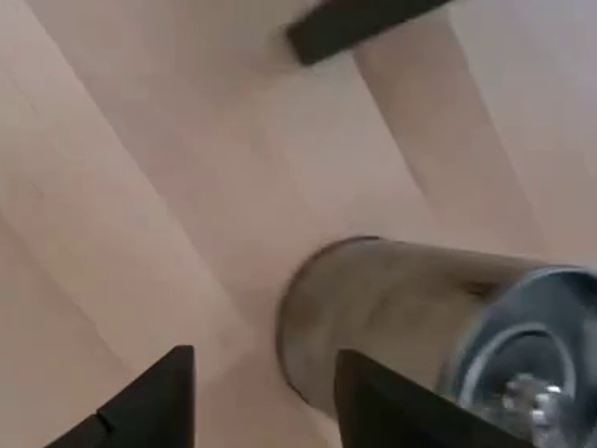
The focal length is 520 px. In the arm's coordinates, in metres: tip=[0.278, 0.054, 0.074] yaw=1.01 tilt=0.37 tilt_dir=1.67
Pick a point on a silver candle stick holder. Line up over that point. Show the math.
Silver candle stick holder: pixel (442, 358)
Where the gripper would land: (182, 305)
Offset right in the picture ≈ 0.050 m
Offset up in the picture ≈ -0.003 m
Picture right, in the arm's axes = (cos(yaw), sin(yaw)) = (cos(1.01), sin(1.01)) = (0.532, 0.847)
Picture up, in the arm's axes = (-sin(yaw), cos(yaw)) = (-0.847, 0.532)
Move = offset right · picture right + offset up · picture up = 0.050 · (0.532, 0.847) + (-0.003) · (-0.847, 0.532) = (0.029, 0.041) m
Goal = tip + move = (0.278, 0.054) + (0.029, 0.041) = (0.307, 0.095) m
Distance to move = √(0.029² + 0.041²) = 0.050 m
Already lined up (within 0.02 m)? 0.050 ≥ 0.02, so no
